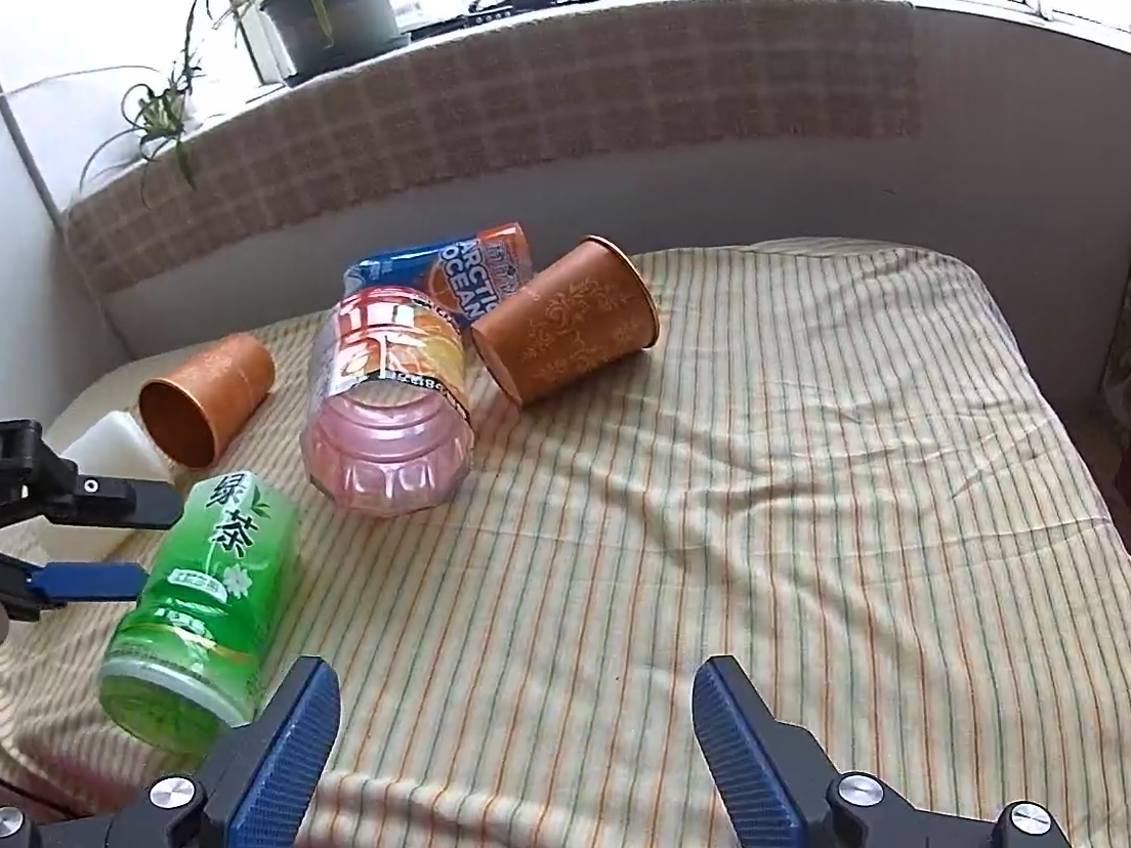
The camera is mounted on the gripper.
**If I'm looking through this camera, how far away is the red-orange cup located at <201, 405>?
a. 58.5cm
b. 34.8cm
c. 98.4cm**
b

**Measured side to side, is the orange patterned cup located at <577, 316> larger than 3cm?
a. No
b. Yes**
b

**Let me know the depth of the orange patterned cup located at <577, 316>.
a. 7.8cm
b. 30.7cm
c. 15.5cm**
b

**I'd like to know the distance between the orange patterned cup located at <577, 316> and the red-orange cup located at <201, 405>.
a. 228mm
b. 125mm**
a

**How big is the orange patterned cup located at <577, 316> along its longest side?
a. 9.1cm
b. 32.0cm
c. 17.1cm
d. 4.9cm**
a

